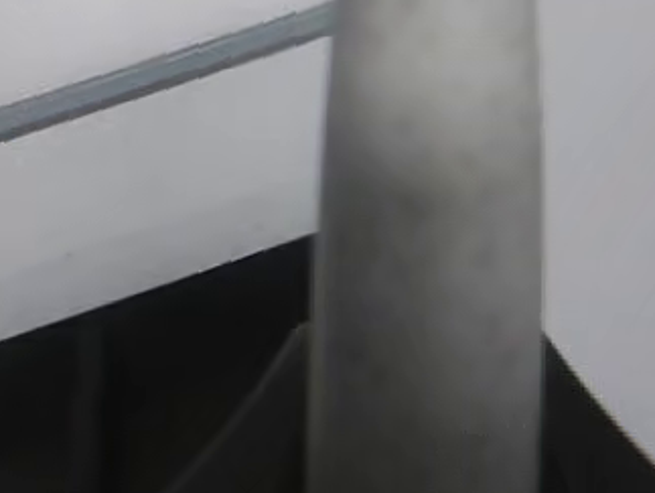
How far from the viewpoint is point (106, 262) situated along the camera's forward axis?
1.086ft

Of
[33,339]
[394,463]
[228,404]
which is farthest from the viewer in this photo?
[33,339]

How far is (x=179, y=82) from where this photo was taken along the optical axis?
0.32 metres

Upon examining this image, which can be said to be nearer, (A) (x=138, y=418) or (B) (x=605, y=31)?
(A) (x=138, y=418)

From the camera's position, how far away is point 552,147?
0.34 meters

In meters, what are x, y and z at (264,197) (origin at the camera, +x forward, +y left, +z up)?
(0.333, 0.021, 0.016)

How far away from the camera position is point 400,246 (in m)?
0.07

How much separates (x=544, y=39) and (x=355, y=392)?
0.28 metres

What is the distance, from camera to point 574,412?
9.4cm

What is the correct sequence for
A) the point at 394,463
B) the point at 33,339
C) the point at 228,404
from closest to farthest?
1. the point at 394,463
2. the point at 228,404
3. the point at 33,339

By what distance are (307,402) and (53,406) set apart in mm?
255

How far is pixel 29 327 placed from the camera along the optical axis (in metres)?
0.33

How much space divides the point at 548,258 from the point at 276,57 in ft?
0.39

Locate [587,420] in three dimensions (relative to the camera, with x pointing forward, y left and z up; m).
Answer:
(0.092, -0.024, -0.016)

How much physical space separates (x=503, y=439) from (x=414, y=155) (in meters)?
0.02

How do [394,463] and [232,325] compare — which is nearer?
[394,463]

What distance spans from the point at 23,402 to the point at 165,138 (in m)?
0.10

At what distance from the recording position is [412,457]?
77mm

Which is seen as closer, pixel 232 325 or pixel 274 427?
pixel 274 427

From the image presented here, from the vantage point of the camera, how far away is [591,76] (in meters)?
0.34

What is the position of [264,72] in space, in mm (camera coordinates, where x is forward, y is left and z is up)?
(326, 20, 57)

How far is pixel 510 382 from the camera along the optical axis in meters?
0.08

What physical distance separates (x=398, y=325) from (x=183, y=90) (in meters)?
0.26
